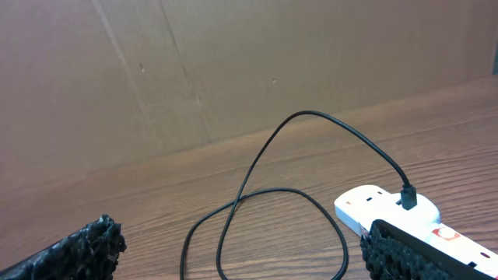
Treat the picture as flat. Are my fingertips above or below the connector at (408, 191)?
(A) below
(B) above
(A) below
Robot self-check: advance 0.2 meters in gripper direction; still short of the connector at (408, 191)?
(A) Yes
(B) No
(B) No
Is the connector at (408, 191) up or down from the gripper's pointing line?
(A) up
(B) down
(B) down
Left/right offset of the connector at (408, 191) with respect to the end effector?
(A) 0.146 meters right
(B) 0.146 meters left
(A) 0.146 meters right
